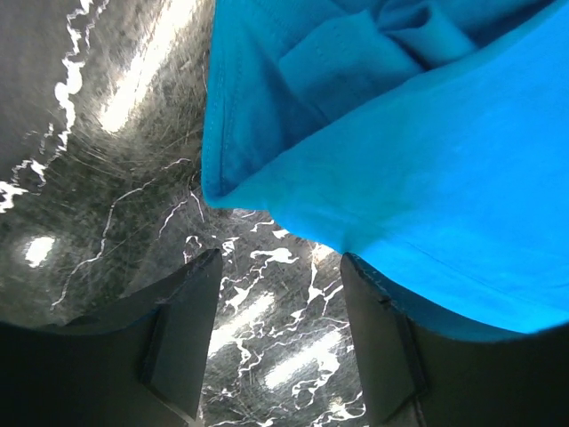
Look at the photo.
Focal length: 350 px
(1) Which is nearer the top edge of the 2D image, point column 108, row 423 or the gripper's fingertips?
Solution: the gripper's fingertips
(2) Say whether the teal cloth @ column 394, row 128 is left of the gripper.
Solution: no
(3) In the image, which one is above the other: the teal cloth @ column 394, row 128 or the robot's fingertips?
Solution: the teal cloth @ column 394, row 128
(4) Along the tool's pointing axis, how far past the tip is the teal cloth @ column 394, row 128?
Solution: 3 cm
